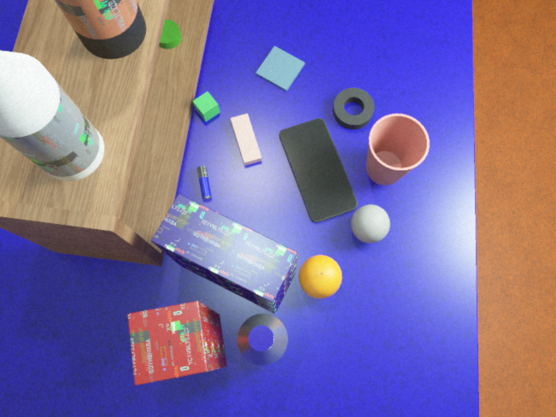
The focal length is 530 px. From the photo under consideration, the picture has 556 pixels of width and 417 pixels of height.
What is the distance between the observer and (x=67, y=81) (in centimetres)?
60.7

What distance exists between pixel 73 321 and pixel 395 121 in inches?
21.27

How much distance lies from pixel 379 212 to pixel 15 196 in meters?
0.46

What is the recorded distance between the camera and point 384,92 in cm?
85.8

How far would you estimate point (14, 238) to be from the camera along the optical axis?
2.621 feet

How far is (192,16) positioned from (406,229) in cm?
49.1

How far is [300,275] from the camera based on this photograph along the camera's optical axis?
0.74 metres

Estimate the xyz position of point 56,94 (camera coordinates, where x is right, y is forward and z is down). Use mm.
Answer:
(-190, 464, -98)

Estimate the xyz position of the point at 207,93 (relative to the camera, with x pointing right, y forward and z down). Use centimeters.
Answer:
(-10.8, 82.8, -17.9)

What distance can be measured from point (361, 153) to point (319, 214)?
123 mm

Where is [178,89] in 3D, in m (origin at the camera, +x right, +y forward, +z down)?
(-0.156, 0.844, -0.188)

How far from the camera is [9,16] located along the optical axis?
2.948 feet

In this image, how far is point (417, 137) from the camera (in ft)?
2.45

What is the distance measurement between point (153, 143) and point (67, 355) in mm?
330

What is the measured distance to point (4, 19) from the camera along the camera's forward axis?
89.7 cm

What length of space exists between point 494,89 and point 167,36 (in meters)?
1.25

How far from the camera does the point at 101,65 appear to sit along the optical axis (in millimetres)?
612

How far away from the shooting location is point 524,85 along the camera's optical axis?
172.3 cm
